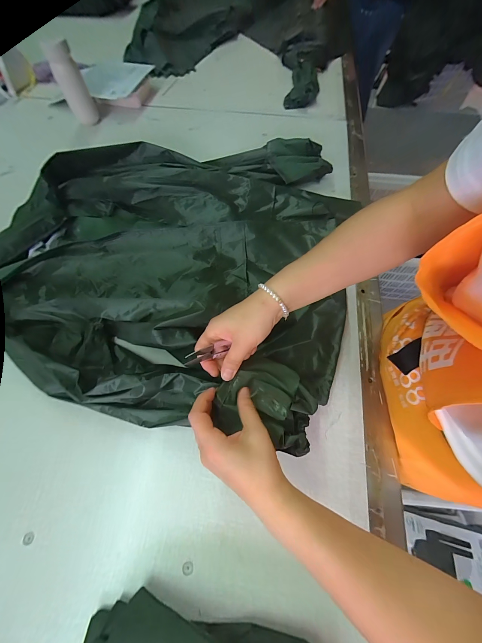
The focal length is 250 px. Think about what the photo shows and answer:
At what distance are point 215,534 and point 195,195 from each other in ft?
2.000

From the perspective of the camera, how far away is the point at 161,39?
0.986m

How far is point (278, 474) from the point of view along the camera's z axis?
0.243 m

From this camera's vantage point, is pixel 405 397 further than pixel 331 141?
No

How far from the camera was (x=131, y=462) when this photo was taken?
1.234 feet

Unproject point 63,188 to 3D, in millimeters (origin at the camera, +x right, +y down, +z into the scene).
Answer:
(-396, -296, 560)

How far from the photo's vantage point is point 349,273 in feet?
0.972

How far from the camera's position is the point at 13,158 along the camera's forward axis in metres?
0.821

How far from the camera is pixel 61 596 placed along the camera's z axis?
31.5 cm

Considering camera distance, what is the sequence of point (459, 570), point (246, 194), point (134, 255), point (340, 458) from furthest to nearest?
point (459, 570), point (246, 194), point (134, 255), point (340, 458)

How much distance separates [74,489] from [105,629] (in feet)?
0.520

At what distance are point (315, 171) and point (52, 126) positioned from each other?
0.807 meters

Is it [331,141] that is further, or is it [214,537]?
[331,141]

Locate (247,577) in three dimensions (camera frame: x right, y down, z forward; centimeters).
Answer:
(0.9, 32.7, 32.1)

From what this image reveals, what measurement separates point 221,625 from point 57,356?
42.6 cm

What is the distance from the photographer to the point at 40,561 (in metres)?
0.331

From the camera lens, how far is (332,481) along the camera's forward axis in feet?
1.203

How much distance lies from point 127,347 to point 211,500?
0.280 meters

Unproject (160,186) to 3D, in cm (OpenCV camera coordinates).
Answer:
(-17.7, -29.6, 55.2)

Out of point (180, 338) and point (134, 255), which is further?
point (134, 255)

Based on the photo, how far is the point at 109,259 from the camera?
50.6 centimetres

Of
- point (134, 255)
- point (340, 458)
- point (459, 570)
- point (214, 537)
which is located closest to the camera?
point (214, 537)

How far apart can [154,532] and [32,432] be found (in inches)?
9.42
